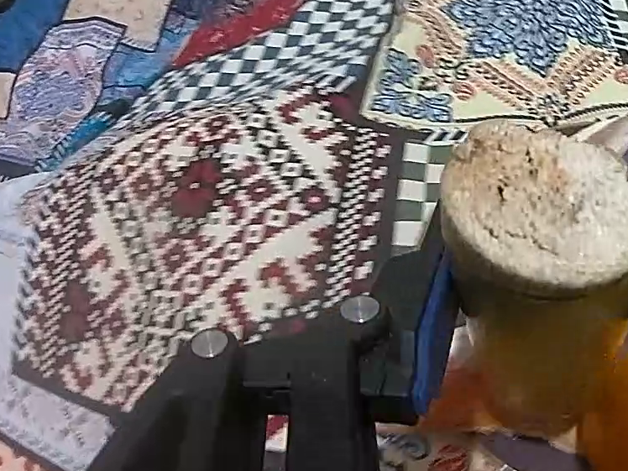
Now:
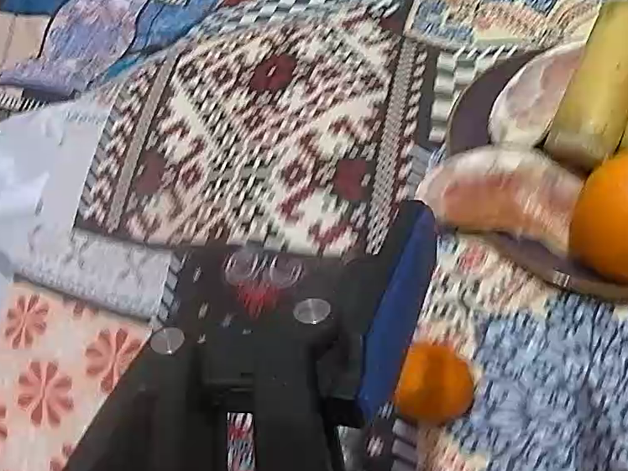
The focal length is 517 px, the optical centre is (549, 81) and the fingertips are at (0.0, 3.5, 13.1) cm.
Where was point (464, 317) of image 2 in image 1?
out of view
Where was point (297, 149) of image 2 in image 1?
[222, 306]
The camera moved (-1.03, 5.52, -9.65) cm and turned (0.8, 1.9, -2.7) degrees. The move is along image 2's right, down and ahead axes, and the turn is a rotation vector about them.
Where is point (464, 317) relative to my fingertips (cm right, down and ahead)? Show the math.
In image 1: out of view, so can't triangulate
Depth by eye ≈ 22.5 cm
Right of the camera ≈ -4.0 cm
Down from the camera ≈ 11.2 cm
Offset = (right, down, depth) − fingertips = (-4.0, 11.2, 22.5) − (0.0, 3.5, 13.1) = (-4.0, 7.7, 9.4) cm
Between the fingers? no
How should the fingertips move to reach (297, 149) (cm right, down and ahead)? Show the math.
In image 1: (222, 306)
Lens distortion: too large to triangulate
Depth by eye ≈ 26.8 cm
Right of the camera ≈ -14.4 cm
Down from the camera ≈ 3.9 cm
Offset = (right, down, depth) − fingertips = (-14.4, 3.9, 26.8) − (0.0, 3.5, 13.1) = (-14.4, 0.4, 13.7) cm
Between the fingers? no
